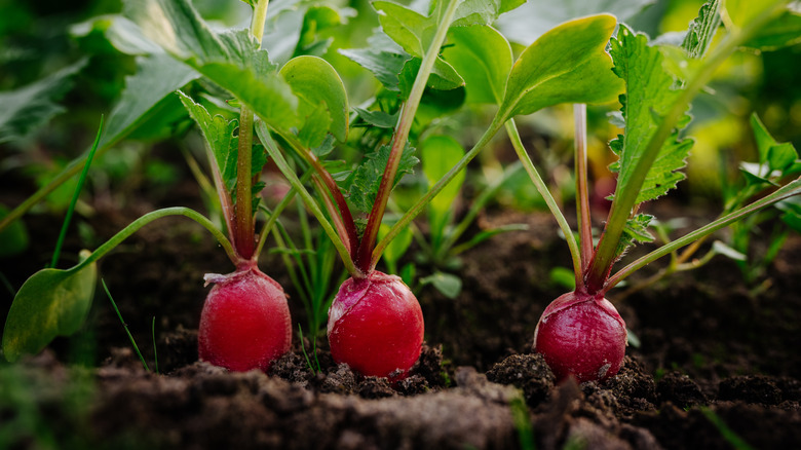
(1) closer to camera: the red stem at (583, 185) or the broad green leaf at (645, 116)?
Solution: The broad green leaf
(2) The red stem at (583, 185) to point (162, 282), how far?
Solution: About 16.4 centimetres
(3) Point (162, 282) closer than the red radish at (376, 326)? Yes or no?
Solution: No
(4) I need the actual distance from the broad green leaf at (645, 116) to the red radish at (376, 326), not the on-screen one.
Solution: About 8.7 centimetres
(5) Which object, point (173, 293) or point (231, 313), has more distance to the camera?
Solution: Point (173, 293)
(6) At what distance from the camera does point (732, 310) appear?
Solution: About 24.9 centimetres
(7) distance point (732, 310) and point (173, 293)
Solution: About 21.9 centimetres
